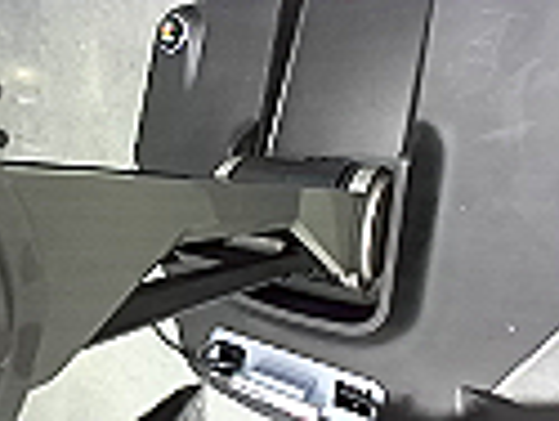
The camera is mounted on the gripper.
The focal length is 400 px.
Relative to the camera, the floor at column 64, row 109 sits at a depth of 1204 mm.
Relative to the camera, the point at column 507, row 190 sits at a depth of 371 mm.
Relative to the camera, the point at column 485, row 51 sits at a depth of 393 mm.
Relative to the camera, the point at column 176, row 221 sits at a depth of 189 mm.
Relative to the camera, the point at column 386, row 217 sits at a depth of 380 mm.
Relative to the camera, the point at column 373, row 329 sits at a depth of 390 mm.
